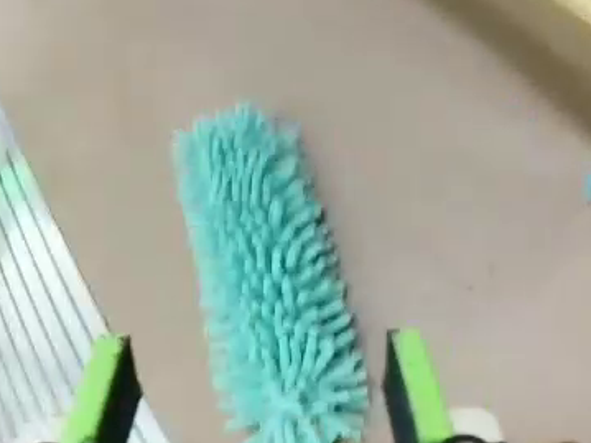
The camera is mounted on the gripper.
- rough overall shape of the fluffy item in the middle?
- long rounded strip
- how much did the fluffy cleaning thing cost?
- can't tell from the photo
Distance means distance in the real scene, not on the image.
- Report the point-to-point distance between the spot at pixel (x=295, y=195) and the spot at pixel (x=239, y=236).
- 5.4 cm
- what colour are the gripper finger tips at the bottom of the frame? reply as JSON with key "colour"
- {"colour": "green"}
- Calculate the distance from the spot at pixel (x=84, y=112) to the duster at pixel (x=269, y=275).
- 32.7 cm
